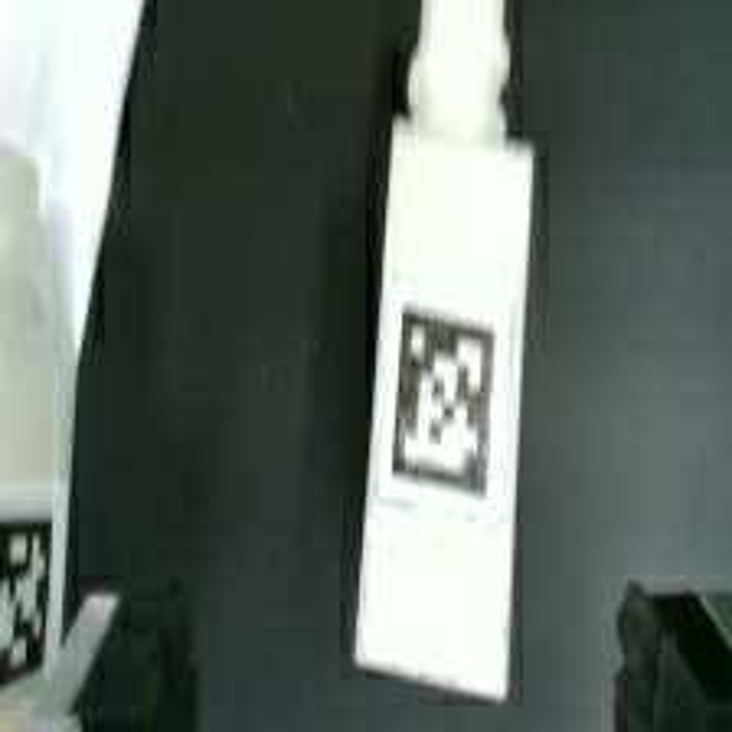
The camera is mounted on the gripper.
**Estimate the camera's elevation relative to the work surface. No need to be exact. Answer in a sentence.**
It's 0.14 m up.

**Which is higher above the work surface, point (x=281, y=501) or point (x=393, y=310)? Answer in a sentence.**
It's point (x=393, y=310).

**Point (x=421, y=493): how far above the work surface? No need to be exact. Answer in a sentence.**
Its height is 0.03 m.

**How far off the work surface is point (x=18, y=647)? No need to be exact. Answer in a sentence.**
Its height is 0.02 m.

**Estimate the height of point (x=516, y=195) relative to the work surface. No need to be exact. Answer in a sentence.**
It's 0.03 m up.

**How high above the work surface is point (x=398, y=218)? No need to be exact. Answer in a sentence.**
Its height is 0.03 m.

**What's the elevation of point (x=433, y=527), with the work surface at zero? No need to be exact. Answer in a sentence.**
It's 0.03 m up.

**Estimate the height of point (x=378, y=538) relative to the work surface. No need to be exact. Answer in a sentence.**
Its height is 0.03 m.

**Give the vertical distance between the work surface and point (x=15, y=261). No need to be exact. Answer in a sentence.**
It's 0.02 m up.

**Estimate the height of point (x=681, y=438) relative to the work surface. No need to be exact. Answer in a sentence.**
It's 0.00 m up.

